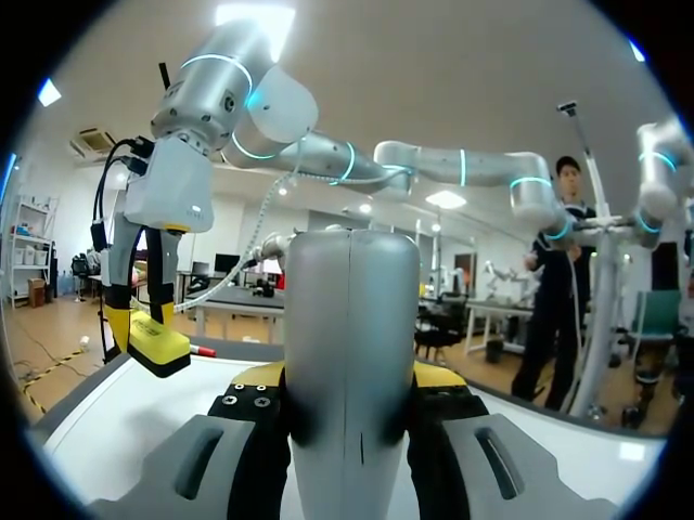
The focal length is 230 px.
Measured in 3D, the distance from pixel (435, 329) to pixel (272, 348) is 82.9 inches.
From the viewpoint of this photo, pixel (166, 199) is 5.0 inches away.
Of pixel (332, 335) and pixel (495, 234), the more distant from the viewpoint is pixel (495, 234).
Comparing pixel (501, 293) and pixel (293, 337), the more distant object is pixel (501, 293).
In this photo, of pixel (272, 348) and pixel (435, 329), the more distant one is pixel (435, 329).
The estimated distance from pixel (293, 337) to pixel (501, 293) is 155.7 inches.
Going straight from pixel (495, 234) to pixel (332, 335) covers 189.5 inches.
